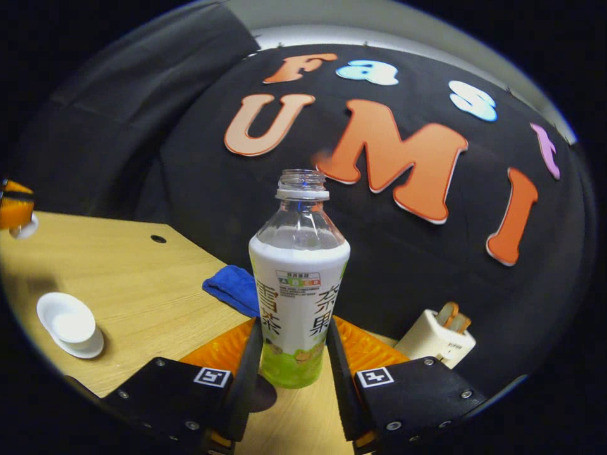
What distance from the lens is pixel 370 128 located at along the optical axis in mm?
457

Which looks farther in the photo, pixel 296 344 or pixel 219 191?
pixel 219 191

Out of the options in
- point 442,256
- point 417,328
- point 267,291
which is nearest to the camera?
point 267,291

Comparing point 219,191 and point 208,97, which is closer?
point 219,191

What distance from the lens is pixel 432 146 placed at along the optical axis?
402mm

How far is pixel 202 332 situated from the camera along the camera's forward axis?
0.244 metres

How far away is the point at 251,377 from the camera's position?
74mm

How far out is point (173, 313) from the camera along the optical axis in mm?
256

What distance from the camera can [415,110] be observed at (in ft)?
1.428

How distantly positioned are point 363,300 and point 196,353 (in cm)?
43.2

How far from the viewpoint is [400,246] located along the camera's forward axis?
41.4cm

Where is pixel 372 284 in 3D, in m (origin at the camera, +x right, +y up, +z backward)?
(0.160, -0.147, -0.435)

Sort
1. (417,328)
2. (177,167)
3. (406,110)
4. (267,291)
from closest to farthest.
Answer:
(267,291) < (417,328) < (406,110) < (177,167)

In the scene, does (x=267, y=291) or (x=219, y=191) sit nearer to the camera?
(x=267, y=291)

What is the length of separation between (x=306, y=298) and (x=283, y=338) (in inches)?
1.50

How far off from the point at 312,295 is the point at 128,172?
947 mm

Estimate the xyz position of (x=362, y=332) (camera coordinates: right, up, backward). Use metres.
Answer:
(0.040, -0.078, -0.113)

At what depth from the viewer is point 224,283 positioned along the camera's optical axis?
1.177 ft

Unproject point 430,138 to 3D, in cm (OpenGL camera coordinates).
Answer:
(33.8, 26.8, -40.7)

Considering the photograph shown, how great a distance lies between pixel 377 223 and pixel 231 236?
15.79 inches

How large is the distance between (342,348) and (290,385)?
0.244ft

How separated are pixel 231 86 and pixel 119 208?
2.636 ft

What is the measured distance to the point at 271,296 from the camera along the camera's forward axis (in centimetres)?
9.7
